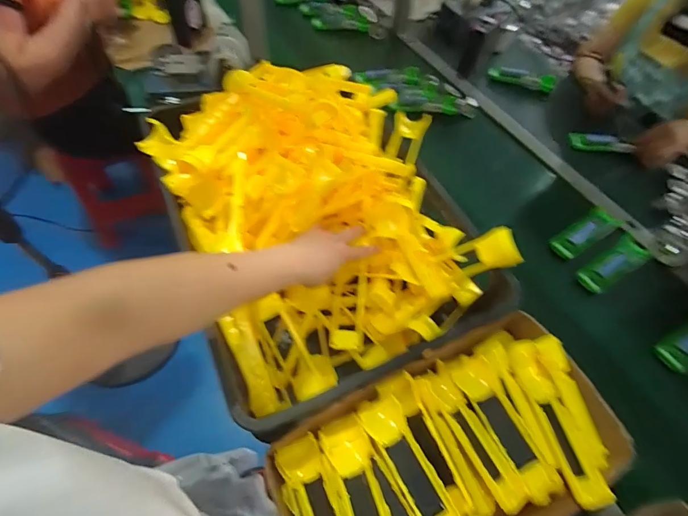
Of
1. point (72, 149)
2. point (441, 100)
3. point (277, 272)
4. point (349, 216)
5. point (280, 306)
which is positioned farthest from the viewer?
point (72, 149)

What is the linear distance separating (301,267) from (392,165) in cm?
23.1

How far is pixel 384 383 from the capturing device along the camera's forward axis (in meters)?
0.510

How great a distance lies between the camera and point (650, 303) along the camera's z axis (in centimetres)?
71.3

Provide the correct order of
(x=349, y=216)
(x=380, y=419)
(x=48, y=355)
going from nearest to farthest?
(x=48, y=355), (x=380, y=419), (x=349, y=216)

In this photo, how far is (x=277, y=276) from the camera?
0.411m

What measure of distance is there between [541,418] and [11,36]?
1277mm

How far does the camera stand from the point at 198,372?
124.8 centimetres

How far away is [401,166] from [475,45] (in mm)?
639

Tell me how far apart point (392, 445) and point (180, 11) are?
1136mm

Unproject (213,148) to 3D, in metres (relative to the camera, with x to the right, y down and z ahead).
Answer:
(-0.188, -0.158, 0.544)

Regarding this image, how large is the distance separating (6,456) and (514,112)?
3.998 feet

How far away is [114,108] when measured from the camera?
1205 millimetres

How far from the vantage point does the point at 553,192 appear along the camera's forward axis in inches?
31.42

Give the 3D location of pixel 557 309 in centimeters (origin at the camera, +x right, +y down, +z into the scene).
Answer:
(41.6, 10.1, 73.3)

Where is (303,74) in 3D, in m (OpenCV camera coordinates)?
(-0.075, -0.338, 0.691)

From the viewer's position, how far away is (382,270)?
1.880 feet

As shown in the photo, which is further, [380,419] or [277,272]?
[380,419]

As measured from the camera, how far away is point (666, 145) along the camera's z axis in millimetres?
864

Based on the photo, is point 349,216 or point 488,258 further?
point 349,216

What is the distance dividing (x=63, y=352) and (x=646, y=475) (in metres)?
0.859

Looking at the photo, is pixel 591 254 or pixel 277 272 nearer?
pixel 277 272

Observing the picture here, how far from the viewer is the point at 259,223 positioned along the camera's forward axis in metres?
0.548
